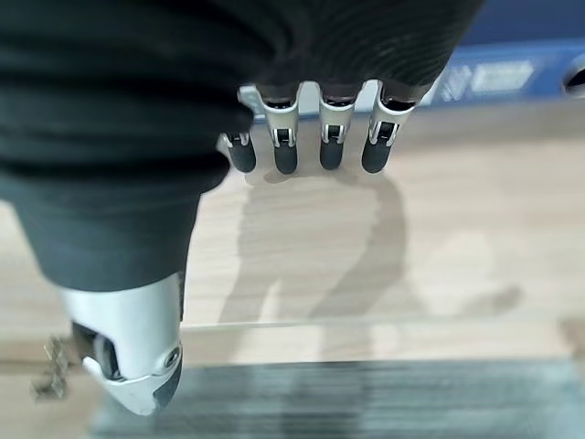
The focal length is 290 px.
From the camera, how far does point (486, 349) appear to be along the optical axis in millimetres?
122

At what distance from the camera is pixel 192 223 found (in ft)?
0.23

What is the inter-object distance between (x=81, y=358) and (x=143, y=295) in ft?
0.09

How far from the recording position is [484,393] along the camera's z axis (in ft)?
0.39

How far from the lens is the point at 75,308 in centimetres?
6.7

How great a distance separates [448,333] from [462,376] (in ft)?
0.06

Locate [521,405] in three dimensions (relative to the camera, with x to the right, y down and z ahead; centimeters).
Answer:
(9.8, 6.9, 11.4)

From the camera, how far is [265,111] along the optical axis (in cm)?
13.6

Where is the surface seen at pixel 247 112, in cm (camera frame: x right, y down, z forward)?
(-0.8, -3.1, 7.3)

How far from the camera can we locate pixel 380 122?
4.94 inches

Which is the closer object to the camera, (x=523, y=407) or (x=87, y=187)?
(x=87, y=187)

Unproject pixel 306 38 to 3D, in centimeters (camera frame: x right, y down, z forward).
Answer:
(0.6, -4.2, 6.3)

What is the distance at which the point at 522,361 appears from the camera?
0.12m

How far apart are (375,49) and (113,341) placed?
3.66 inches

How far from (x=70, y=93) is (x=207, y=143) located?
24 mm

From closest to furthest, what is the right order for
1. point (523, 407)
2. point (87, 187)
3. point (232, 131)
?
point (87, 187) < point (232, 131) < point (523, 407)

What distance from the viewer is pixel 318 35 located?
62 mm

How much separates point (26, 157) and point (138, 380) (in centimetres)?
6.3

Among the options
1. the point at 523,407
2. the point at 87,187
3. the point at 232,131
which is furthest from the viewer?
the point at 523,407

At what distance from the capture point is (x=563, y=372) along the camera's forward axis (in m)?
0.12

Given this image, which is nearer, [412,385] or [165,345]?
[165,345]

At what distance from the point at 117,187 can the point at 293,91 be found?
98 millimetres

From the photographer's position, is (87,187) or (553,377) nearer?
(87,187)
